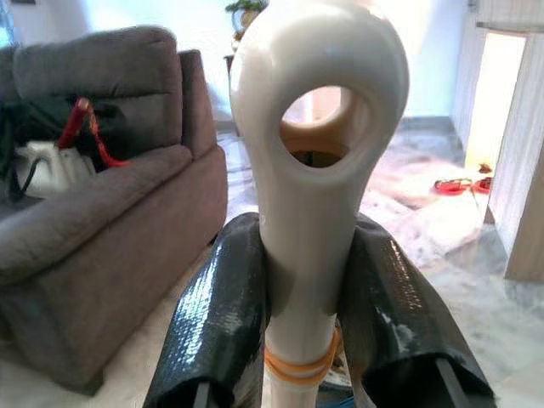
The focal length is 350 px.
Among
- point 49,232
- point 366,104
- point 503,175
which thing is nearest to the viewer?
point 366,104

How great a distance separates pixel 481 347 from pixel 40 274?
3.880 feet

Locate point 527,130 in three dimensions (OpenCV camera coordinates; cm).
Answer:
(85.6, -24.3, 117.5)

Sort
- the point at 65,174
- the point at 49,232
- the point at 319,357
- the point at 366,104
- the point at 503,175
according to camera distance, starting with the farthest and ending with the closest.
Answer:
1. the point at 503,175
2. the point at 65,174
3. the point at 49,232
4. the point at 319,357
5. the point at 366,104

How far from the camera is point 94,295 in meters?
0.89

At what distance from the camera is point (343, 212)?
0.07 meters

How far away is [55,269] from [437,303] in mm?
946

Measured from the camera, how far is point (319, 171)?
0.205ft

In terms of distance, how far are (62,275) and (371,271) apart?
93.9 centimetres

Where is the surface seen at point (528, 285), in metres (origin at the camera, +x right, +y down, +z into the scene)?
(0.878, 0.289, 1.201)

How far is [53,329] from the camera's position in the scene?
2.779 feet

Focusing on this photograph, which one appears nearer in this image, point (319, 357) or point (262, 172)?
point (262, 172)

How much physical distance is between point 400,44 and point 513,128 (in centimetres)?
154.6

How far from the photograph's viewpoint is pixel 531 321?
106.1 centimetres

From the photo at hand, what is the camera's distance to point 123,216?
938 mm

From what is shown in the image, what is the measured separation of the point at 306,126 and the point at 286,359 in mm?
69

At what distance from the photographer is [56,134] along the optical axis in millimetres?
1058

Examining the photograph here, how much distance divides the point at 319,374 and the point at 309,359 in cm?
1.0

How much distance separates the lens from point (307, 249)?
0.07 meters

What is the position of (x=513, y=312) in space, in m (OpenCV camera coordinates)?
(0.757, 0.351, 1.099)

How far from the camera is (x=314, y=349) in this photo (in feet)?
0.33

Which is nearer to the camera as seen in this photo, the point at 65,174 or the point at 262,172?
the point at 262,172
